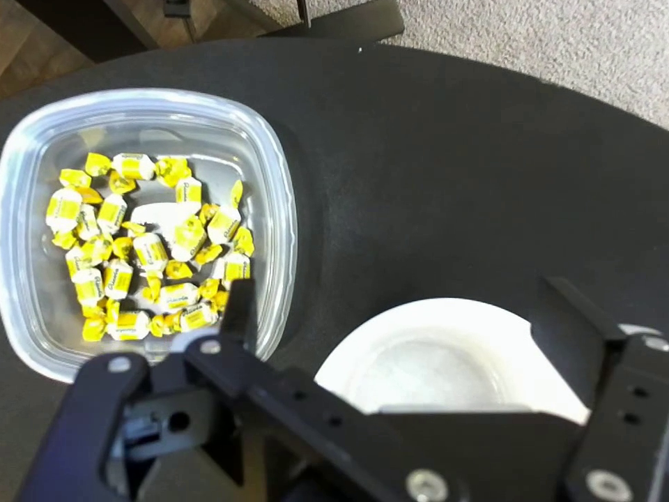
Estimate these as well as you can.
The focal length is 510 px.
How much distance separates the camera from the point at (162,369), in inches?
The distance between the lens and the point at (162,369) is 4.6 inches.
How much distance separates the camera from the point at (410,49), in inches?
The distance between the lens and the point at (410,49) is 13.8 inches.
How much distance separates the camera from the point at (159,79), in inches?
The distance between the lens and the point at (159,79) is 13.8 inches.
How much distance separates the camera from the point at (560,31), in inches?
The distance between the lens and the point at (560,31) is 41.9 inches.
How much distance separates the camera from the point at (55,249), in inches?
The distance between the lens and the point at (55,249) is 13.0 inches.
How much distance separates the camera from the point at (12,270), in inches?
The distance between the lens and the point at (12,270) is 11.9 inches.
